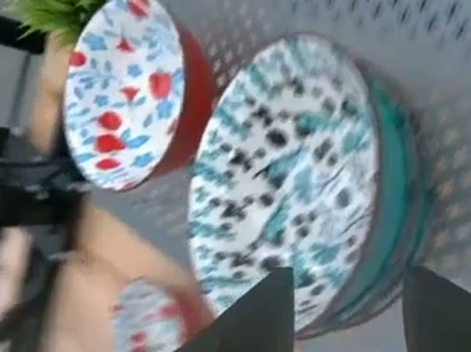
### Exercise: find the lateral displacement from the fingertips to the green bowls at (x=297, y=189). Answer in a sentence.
Centering the tool tip on the green bowls at (x=297, y=189) calls for a sideways translation of 0.015 m left.

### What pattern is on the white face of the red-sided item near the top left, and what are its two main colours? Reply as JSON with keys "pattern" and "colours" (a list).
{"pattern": "floral", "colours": ["red", "blue"]}

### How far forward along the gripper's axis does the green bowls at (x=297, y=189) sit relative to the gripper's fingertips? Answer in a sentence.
Ignoring sideways offset, the green bowls at (x=297, y=189) are ahead of the fingertips along the gripper's pointing direction by 0.122 m.

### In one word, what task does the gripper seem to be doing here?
Grasping

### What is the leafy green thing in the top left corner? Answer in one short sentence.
It looks like a plant.

